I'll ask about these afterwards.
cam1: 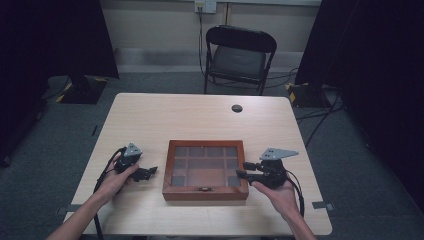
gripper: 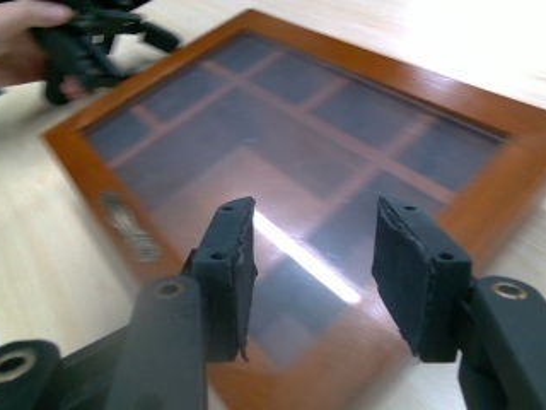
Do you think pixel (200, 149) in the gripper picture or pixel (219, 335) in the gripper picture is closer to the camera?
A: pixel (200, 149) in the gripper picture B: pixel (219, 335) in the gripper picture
B: pixel (219, 335) in the gripper picture
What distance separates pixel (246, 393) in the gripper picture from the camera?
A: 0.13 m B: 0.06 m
A: 0.13 m
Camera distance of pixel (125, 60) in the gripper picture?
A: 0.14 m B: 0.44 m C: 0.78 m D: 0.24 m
B: 0.44 m
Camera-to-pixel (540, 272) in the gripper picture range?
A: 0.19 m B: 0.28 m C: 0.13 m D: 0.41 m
A: 0.19 m
